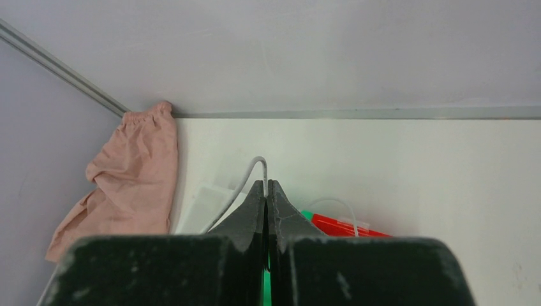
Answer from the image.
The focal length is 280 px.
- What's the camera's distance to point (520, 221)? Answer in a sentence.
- That's 15.1 in.
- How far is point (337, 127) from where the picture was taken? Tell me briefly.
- Estimated at 22.3 in.
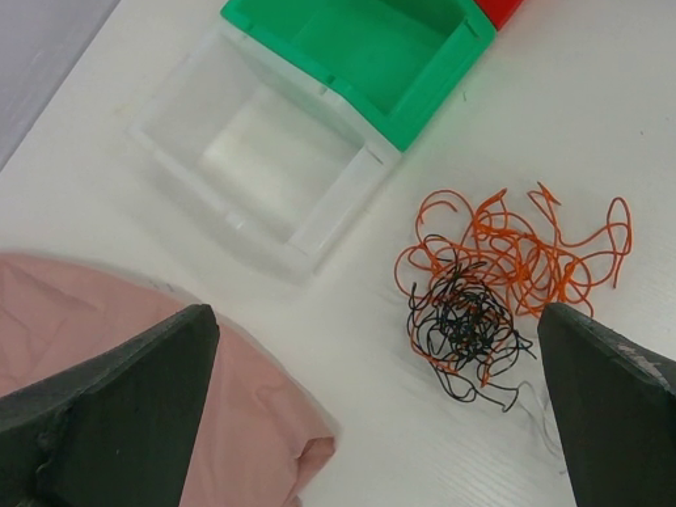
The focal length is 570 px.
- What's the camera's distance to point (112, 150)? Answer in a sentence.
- That's 22.2 in.
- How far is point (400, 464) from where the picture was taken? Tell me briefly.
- Estimated at 15.7 in.
